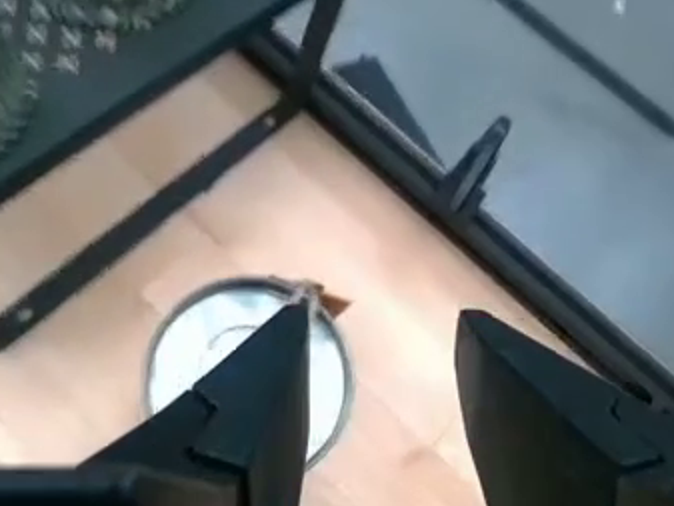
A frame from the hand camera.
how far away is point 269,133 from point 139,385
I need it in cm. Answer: They're about 16.2 centimeters apart.
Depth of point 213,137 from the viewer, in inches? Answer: Looks like 14.9 inches.
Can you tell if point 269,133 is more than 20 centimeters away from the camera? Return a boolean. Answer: true
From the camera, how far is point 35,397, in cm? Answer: 30.0 centimeters from the camera.
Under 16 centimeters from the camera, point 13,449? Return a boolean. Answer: false
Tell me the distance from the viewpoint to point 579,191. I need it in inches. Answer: 59.3 inches from the camera.
